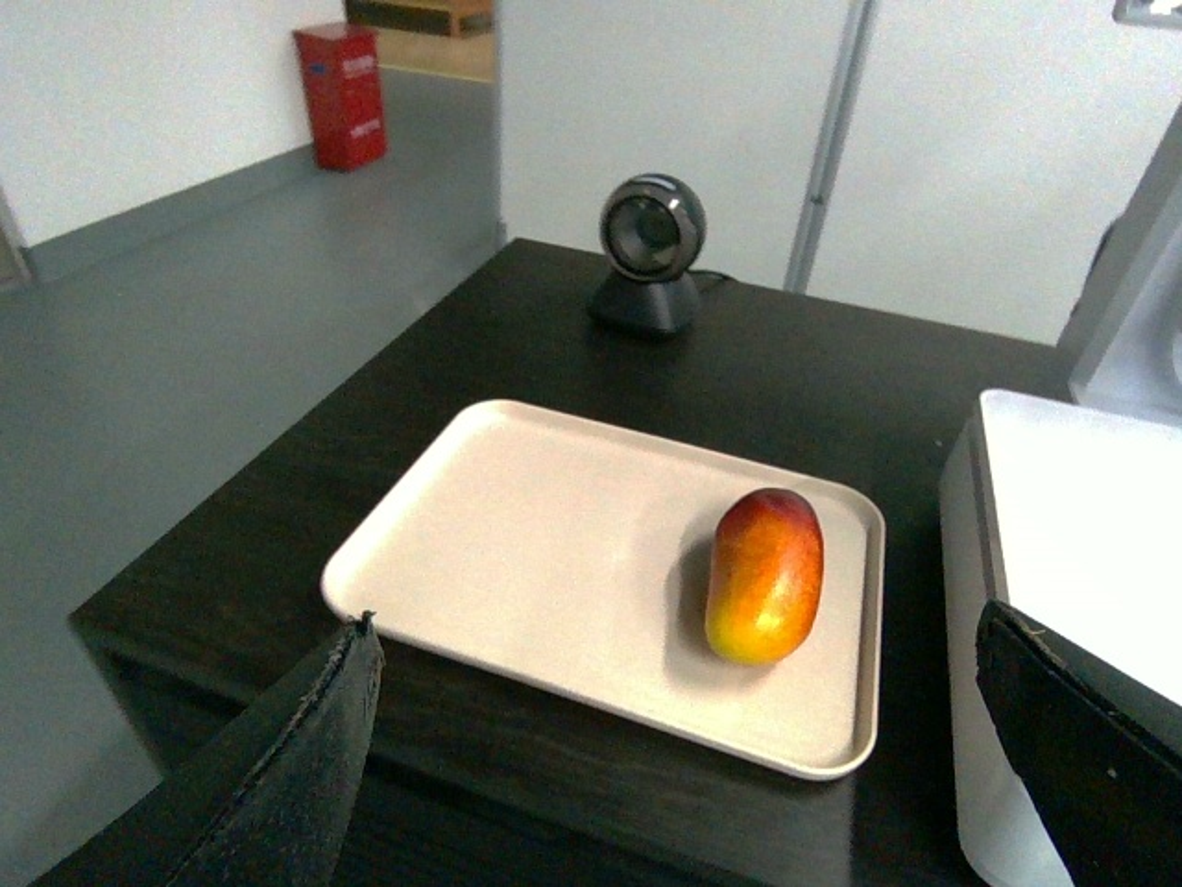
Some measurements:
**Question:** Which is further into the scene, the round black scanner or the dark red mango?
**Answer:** The round black scanner

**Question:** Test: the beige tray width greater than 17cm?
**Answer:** Yes

